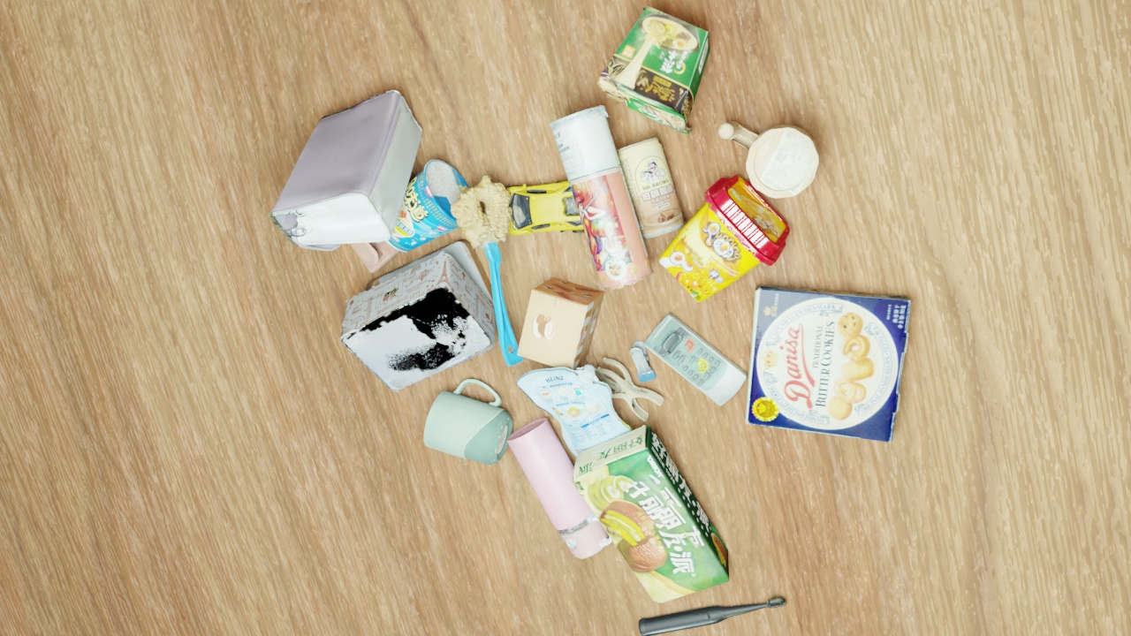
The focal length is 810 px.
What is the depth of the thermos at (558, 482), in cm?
113.4
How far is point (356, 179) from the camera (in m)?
1.000
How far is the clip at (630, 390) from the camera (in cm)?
108.9
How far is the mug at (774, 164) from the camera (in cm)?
94.8
